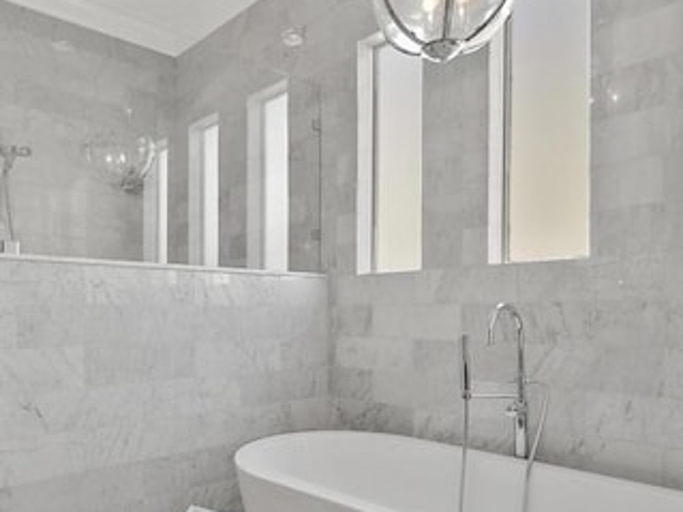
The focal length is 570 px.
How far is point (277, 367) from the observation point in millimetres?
2812

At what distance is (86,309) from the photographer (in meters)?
2.10

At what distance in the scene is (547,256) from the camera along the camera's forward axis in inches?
99.4

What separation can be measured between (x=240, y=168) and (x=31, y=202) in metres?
1.12

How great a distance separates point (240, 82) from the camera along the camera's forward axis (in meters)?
3.25

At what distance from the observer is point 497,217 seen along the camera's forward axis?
104 inches

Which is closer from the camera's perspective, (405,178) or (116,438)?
(116,438)

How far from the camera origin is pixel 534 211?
259cm

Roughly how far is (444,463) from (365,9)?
2303mm

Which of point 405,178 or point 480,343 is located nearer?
point 480,343

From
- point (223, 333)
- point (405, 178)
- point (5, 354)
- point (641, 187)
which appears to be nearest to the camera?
point (5, 354)

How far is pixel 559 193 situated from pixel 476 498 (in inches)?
50.7

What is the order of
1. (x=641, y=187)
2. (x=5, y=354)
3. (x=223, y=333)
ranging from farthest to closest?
1. (x=223, y=333)
2. (x=641, y=187)
3. (x=5, y=354)

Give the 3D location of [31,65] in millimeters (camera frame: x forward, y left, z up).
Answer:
(2654, 1503, 908)

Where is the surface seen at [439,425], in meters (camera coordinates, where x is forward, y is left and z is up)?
(2.61, -0.44, -0.79)

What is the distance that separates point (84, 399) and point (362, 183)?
1812mm

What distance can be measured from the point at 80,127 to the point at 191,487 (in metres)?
1.74

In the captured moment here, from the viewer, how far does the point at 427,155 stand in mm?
2895

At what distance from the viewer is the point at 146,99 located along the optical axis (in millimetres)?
2921

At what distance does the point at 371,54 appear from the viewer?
3.21 m

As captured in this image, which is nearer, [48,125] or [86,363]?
[86,363]

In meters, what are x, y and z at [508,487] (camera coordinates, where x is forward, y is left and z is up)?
(2.10, -0.60, -0.86)

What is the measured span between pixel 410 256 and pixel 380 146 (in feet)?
2.08
